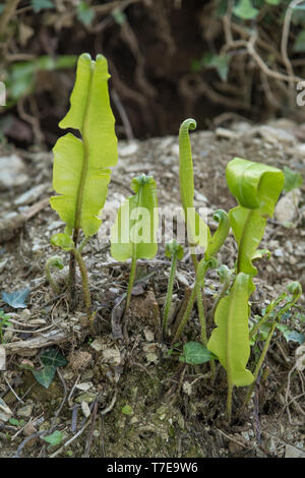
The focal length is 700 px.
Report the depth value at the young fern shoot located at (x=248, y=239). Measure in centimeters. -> 45.8cm
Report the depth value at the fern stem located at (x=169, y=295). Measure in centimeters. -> 50.6cm
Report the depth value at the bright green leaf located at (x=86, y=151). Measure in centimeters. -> 47.5cm
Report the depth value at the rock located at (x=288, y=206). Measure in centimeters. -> 66.4cm
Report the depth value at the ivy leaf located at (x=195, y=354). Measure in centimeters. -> 49.0cm
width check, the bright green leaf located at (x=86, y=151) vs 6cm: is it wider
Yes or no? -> no
